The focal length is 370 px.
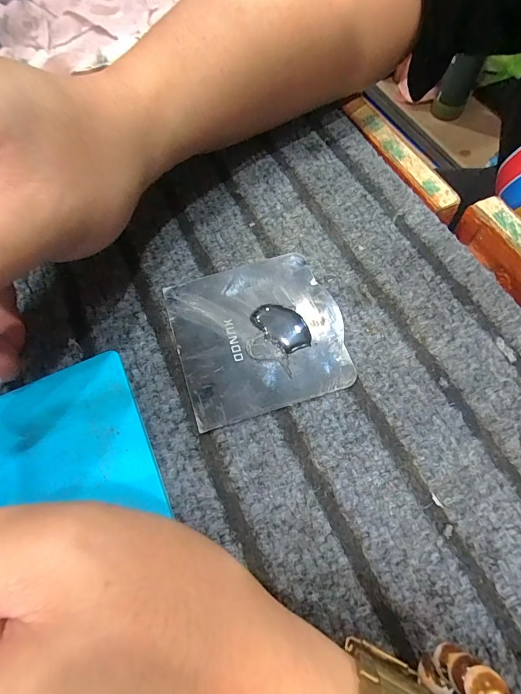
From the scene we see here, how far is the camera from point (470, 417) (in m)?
0.16

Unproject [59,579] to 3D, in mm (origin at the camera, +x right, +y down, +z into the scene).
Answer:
(-41, 48, 77)

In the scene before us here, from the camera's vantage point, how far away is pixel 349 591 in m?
0.14

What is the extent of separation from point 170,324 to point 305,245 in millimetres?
83

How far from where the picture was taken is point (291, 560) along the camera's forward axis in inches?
5.61

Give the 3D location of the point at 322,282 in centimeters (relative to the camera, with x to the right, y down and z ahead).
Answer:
(3.2, -3.3, 19.1)

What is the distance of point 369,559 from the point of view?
0.465 feet

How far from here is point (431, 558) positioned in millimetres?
141

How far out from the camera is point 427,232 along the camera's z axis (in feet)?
0.66

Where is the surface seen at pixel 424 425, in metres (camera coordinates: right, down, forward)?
(0.069, 0.033, 0.160)

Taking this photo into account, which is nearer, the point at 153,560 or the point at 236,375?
the point at 153,560

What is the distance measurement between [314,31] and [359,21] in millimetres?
30

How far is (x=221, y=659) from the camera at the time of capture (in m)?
0.08

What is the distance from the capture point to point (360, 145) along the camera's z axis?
23.0 cm

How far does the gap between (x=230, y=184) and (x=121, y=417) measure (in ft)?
0.48

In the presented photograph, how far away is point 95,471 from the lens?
0.15 m

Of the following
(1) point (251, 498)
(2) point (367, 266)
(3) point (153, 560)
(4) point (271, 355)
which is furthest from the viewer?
(2) point (367, 266)

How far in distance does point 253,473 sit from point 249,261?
10.7 cm

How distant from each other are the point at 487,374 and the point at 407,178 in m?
0.12

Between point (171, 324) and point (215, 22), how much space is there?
5.64 inches

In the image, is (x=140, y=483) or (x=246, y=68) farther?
(x=246, y=68)

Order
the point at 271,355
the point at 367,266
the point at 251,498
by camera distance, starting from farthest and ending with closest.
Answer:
the point at 367,266 > the point at 271,355 > the point at 251,498

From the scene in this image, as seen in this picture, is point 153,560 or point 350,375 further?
point 350,375
